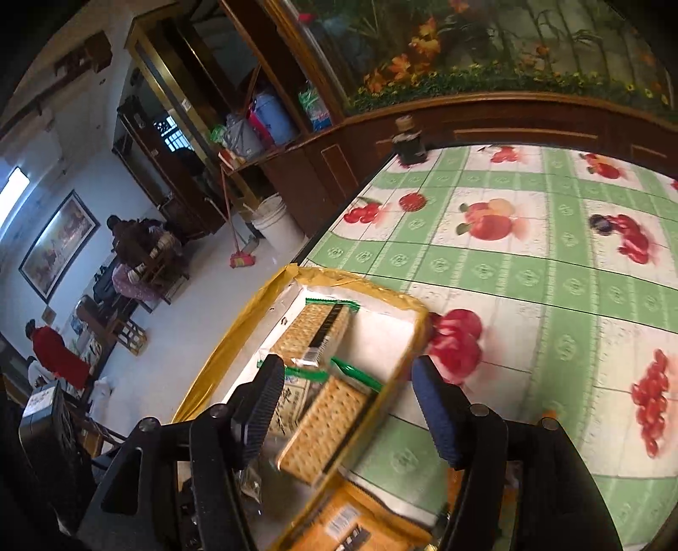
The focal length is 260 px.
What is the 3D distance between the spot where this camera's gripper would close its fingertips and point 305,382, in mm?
82

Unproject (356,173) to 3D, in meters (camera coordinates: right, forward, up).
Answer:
(0.060, 1.369, 0.672)

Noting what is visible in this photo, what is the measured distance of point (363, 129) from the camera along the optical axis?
112.0 centimetres

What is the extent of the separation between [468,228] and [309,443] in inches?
11.18

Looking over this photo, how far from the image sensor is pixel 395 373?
179mm

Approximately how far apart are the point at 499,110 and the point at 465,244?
36.52 inches

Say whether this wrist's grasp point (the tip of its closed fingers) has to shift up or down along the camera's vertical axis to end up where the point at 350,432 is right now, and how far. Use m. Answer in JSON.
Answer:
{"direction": "down", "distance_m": 0.067}

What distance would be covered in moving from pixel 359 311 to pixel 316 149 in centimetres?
125.0

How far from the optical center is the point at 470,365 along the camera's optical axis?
19.0 cm

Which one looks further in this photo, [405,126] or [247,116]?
[247,116]

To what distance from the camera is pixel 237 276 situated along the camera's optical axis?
212.4 centimetres

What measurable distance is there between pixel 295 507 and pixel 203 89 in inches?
91.79

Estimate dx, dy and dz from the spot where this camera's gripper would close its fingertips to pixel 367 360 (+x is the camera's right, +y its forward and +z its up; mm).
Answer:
(19, 104, -26)

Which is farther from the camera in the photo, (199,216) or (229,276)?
(199,216)

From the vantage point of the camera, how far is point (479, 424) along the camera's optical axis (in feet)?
0.22

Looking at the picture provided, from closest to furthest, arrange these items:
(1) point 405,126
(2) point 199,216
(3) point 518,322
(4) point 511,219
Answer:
(3) point 518,322, (4) point 511,219, (1) point 405,126, (2) point 199,216

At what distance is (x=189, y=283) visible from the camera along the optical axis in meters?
2.61

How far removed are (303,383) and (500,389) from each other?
0.16 m

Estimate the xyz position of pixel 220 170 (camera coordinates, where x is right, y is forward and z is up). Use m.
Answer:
(-1.022, 1.791, 0.997)

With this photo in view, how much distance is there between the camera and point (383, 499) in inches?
5.83

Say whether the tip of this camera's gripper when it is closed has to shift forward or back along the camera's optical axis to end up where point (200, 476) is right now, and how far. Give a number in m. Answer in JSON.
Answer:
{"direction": "back", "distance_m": 0.082}

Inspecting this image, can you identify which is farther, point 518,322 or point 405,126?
point 405,126

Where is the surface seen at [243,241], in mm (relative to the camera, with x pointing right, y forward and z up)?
(-923, 2204, 459)

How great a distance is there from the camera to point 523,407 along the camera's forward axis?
0.15 meters

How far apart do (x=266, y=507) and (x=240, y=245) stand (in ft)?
8.14

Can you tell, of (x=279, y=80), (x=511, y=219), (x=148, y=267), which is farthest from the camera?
(x=148, y=267)

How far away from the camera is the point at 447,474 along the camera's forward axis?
0.470ft
